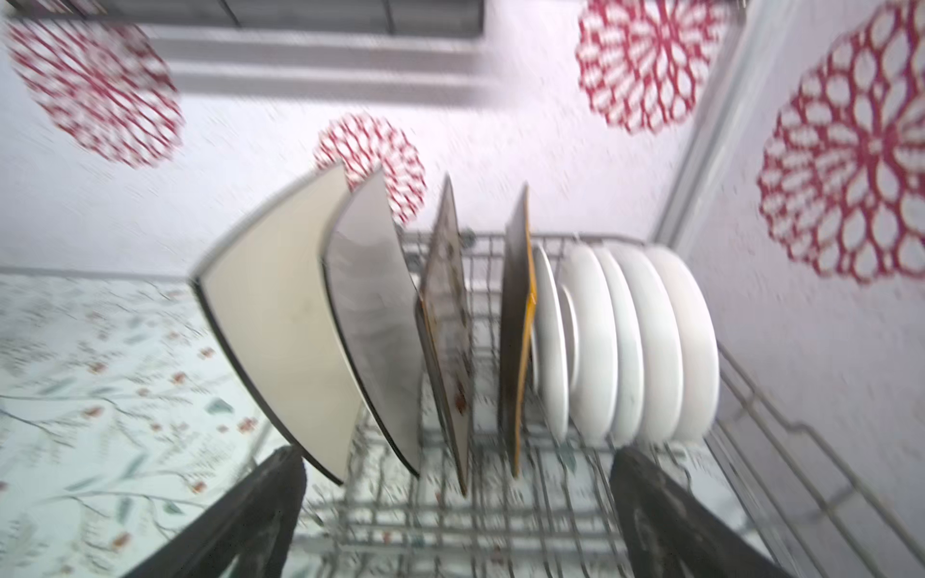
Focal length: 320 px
**Which lateral side of the grey dish rack at pixel column 396, row 524, as seen in the photo, are the fingertips on?**
Right

**In this view, is the plate at pixel column 689, row 304 located to the right of the fingertips?**
Yes

**Determine whether the plate at pixel column 689, row 304 is down or up from the grey dish rack at pixel column 396, row 524 in the image.**
Up

